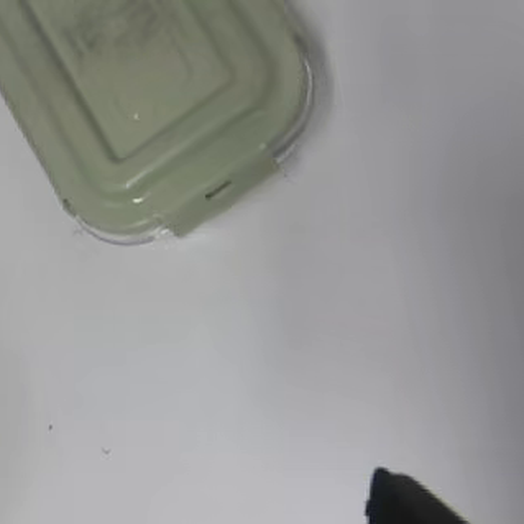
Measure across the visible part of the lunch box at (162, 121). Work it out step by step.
True size ≈ 11.2 cm
Edges: (17, 121), (306, 121)
Apparent size = 306 - 17 = 289 px
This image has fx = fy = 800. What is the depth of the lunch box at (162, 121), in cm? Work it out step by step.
Depth = focal length × true size / apparent size = 800 × 11.2 / 289 = 31.0 cm
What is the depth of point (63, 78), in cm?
30.8
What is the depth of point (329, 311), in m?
0.330
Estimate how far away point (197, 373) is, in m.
0.343
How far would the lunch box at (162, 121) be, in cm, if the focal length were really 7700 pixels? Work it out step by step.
Depth = focal length × true size / apparent size = 7700 × 11.2 / 289 = 298.4 cm
